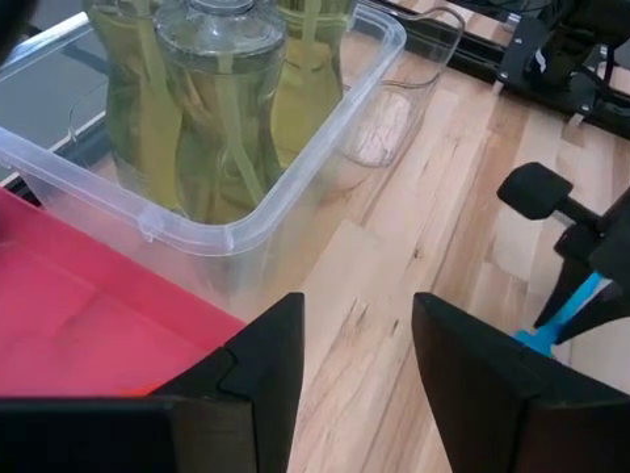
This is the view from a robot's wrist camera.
Distance from camera to the spot at (628, 154) minus distance to the spot at (15, 255): what is it?
A: 102 millimetres
B: 189 millimetres
-> B
Tell me if the spot at (463, 421) is nearer to the camera than 170 millimetres.
A: No
B: Yes
-> B
the depth at the spot at (445, 54)?
A: 847 millimetres
B: 585 millimetres
C: 404 millimetres
D: 279 millimetres
-> B
What is the distance between the camera and the spot at (582, 62)?
A: 802 millimetres
B: 1943 millimetres
C: 1248 millimetres
D: 515 millimetres
-> D
Check if the spot at (477, 426) is closer to camera than the spot at (127, 214).
A: Yes
B: No
-> A
Checking: how far is the spot at (463, 421) from the spot at (15, 255)?
A: 103 millimetres
B: 157 millimetres
C: 241 millimetres
D: 369 millimetres
-> D
